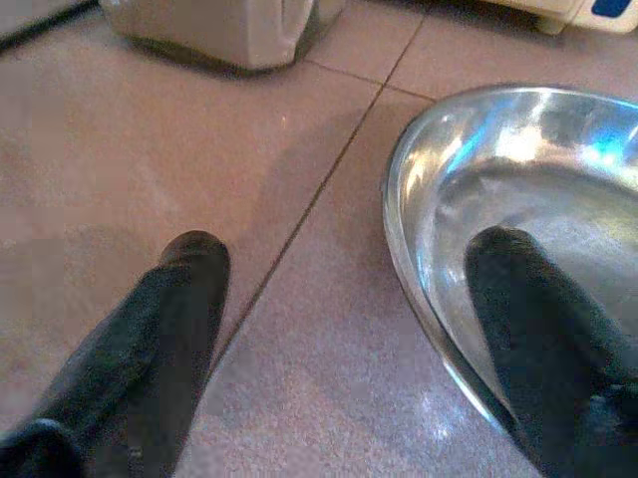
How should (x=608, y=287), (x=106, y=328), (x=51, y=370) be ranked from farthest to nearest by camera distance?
(x=608, y=287), (x=51, y=370), (x=106, y=328)

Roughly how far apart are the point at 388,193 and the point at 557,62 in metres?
0.222

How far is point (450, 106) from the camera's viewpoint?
16.1 centimetres

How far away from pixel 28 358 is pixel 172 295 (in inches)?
3.11

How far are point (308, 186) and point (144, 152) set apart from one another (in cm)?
7.5

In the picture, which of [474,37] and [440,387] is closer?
[440,387]

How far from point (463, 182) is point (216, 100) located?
12.9cm

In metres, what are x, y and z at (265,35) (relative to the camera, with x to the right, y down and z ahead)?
(-0.026, -0.096, 0.186)

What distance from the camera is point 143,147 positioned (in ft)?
0.586

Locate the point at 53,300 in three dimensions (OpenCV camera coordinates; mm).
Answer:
(-87, 20, 129)

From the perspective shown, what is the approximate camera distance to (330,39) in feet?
0.824

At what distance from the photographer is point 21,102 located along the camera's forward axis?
19.1 centimetres

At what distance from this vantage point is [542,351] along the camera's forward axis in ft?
0.227

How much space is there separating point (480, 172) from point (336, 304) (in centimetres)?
9.1

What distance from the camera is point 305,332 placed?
0.426ft

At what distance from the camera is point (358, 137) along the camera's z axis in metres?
0.196

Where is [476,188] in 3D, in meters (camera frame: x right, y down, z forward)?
(0.066, -0.022, 0.170)

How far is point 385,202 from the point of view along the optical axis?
0.125 metres

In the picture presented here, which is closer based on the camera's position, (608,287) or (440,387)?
(440,387)

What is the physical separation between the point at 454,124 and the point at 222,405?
13.4 cm

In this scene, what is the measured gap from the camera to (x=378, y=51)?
0.250m

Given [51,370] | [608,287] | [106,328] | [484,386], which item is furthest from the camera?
[608,287]

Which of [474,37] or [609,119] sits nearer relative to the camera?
[609,119]
